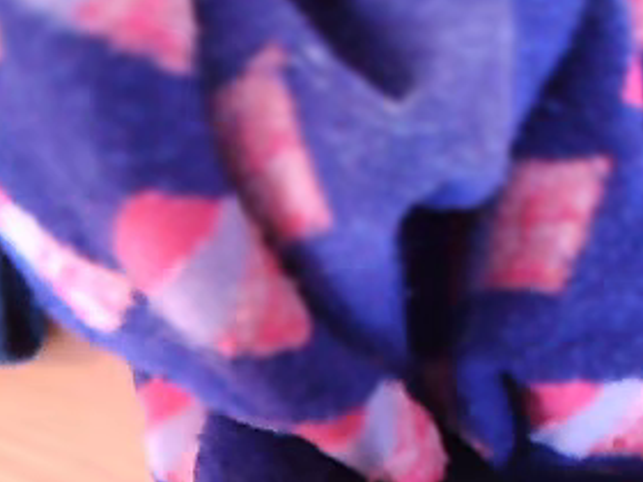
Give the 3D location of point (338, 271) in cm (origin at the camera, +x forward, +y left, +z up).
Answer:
(9.6, -0.2, -0.3)

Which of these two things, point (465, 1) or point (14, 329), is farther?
point (14, 329)

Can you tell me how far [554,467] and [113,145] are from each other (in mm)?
56

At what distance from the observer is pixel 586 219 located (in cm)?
10.0

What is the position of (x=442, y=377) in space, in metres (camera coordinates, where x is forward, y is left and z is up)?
(0.108, -0.013, -0.014)

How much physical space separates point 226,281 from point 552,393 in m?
0.04

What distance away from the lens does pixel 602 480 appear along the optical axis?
0.11m

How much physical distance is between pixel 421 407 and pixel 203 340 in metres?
0.03

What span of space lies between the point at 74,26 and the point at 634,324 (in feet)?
0.19

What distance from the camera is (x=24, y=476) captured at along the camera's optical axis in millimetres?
159

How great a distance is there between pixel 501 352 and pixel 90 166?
0.04 m

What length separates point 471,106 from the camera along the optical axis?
0.308 feet

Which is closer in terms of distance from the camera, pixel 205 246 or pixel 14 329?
pixel 205 246

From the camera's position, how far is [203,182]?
92 millimetres

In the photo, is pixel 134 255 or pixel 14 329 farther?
pixel 14 329

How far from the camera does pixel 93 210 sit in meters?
0.09

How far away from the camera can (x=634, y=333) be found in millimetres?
100

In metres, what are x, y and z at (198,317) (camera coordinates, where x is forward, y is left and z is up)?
(0.092, 0.011, -0.007)

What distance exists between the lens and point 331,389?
0.313 ft

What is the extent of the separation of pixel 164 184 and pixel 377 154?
1.9cm

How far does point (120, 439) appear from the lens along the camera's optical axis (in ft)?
0.50
